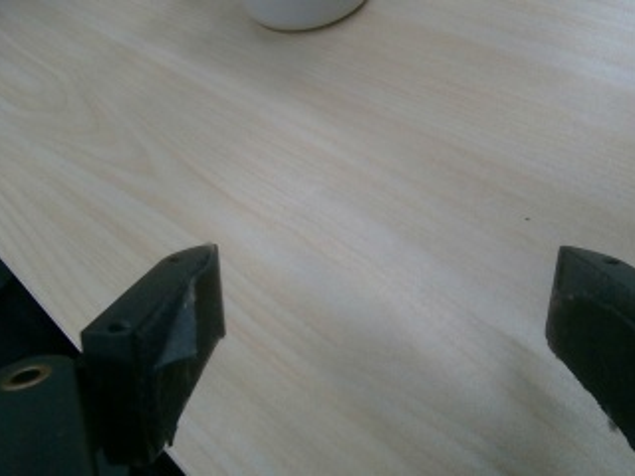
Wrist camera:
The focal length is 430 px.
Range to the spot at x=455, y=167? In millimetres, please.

151 millimetres.

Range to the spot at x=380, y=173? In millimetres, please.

157 millimetres.

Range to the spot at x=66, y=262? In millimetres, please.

167 millimetres.

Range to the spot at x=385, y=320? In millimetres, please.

129 millimetres.

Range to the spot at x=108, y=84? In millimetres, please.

220 millimetres.

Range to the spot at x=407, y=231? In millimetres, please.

142 millimetres.

